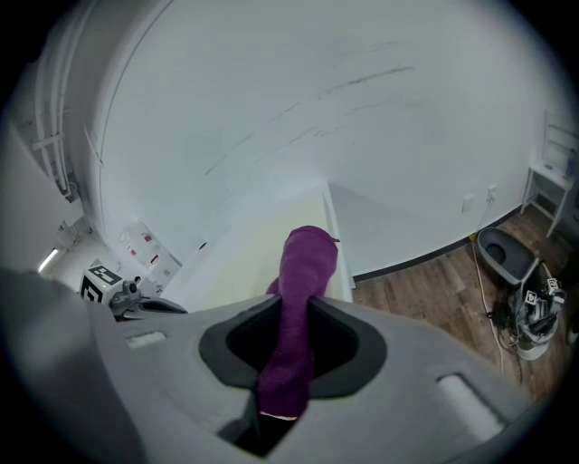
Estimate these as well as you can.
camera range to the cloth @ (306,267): 11cm
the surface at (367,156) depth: 47cm
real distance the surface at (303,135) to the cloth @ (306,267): 54cm
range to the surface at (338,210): 63cm
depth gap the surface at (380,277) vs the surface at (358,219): 21cm
